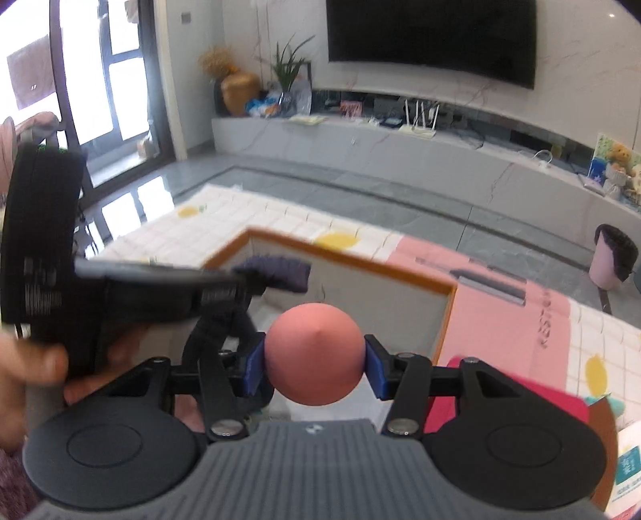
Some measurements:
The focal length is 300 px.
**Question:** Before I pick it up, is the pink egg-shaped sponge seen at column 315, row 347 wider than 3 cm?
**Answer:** Yes.

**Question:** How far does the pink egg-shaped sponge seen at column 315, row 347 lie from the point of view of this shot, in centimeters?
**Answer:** 12.5 cm.

